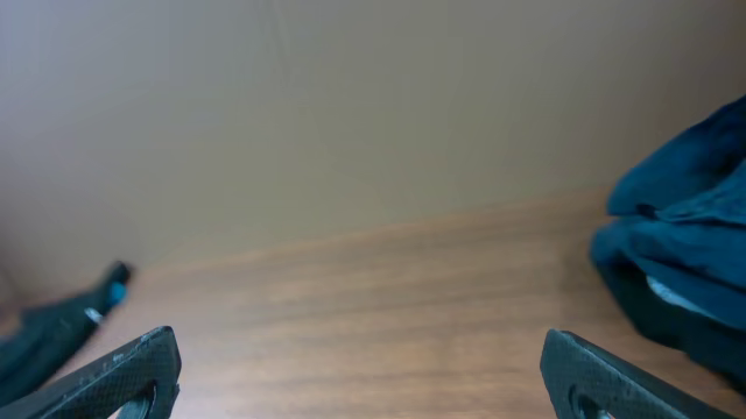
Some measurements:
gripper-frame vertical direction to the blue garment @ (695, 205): Down
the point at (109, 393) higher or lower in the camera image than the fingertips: Lower
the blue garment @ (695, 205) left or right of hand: Right
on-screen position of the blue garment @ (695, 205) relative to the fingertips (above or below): Above
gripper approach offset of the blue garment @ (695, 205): 17.4 cm
